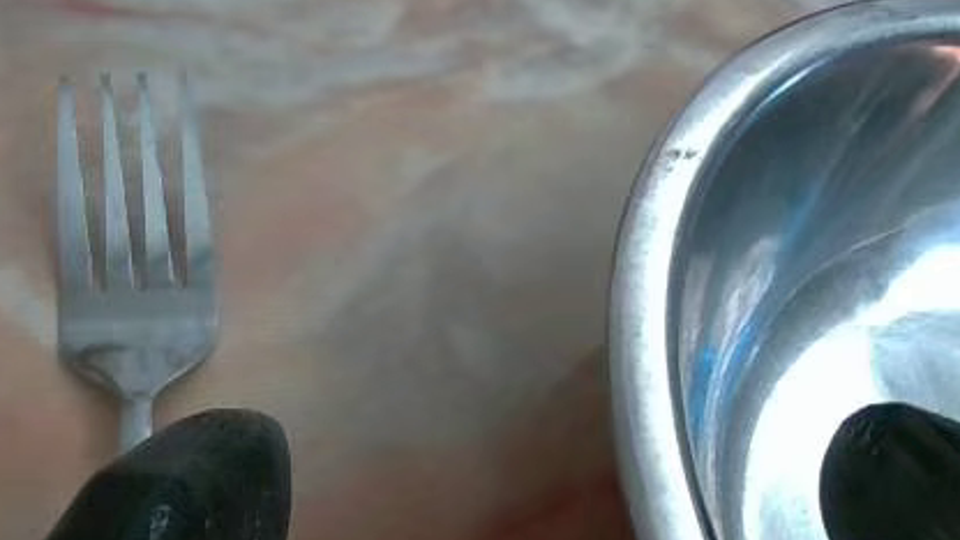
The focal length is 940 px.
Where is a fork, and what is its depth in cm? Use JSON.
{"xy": [137, 294], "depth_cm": 14.2}
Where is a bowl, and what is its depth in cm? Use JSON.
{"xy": [940, 201], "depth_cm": 16.1}
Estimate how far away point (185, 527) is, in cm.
6.9
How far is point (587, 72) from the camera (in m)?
0.20
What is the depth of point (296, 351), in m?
0.14
